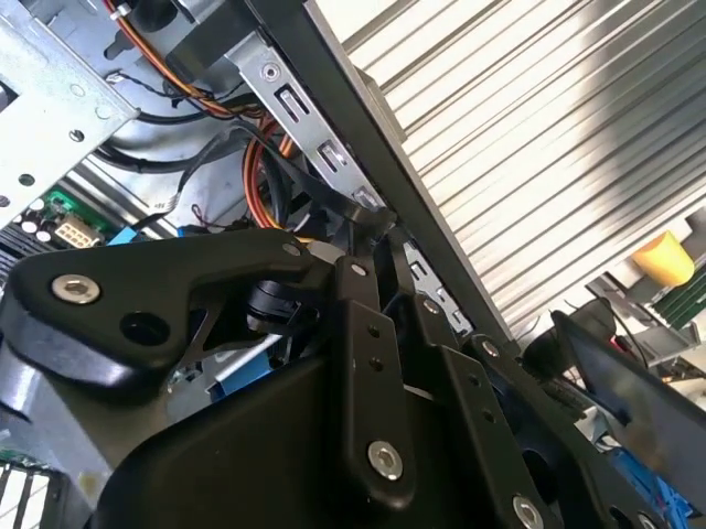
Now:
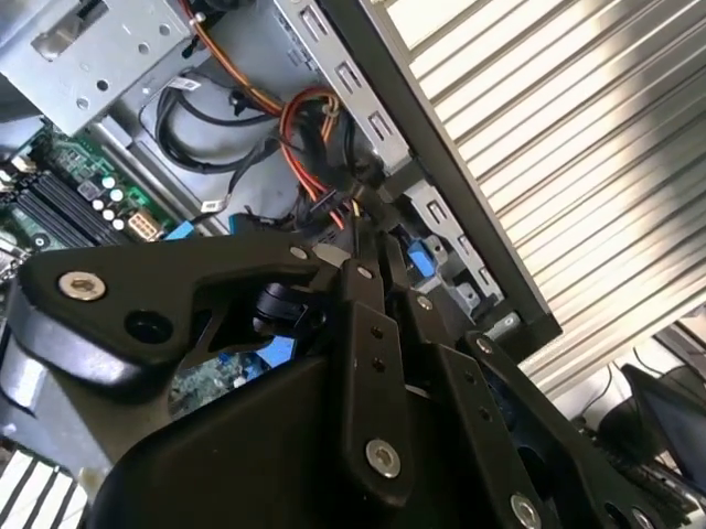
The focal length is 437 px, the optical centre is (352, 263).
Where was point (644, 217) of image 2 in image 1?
[587, 188]
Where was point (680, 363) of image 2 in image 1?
[594, 297]
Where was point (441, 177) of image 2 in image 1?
[424, 242]
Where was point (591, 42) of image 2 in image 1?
[560, 16]
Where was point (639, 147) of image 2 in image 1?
[591, 122]
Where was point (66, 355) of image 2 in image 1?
moved
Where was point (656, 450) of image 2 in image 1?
[567, 367]
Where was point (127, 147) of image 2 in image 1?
hidden
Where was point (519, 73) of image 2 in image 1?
[484, 49]
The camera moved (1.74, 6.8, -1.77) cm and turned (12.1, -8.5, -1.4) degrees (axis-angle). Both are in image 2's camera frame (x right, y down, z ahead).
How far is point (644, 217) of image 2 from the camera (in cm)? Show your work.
In image 1: (587, 188)
Lens distortion: small
Corrected for the turn = (587, 188) rotated by (-12.1, 8.5, 1.4) degrees = (676, 285)
Shift in y = 285 - 217 = 68 px
Pixels from centre = 285 - 263 = 22 px
Depth = (focal length × move down - pixels from centre × move ahead) / shift = (437 × 6.8 - 22 × (-1.77)) / 68 = (2971.6 - (-38.94)) / 68 = 3010.54 / 68 = 44.3 cm
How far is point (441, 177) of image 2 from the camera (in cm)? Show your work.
In image 1: (424, 242)
Lens distortion: small
Corrected for the turn = (424, 242) rotated by (-12.1, 8.5, 1.4) degrees = (494, 339)
Shift in y = 339 - 177 = 162 px
Pixels from centre = 339 - 263 = 76 px
Depth = (focal length × move down - pixels from centre × move ahead) / shift = (437 × 6.8 - 76 × (-1.77)) / 162 = (2971.6 - (-134.52)) / 162 = 3106.12 / 162 = 19.2 cm
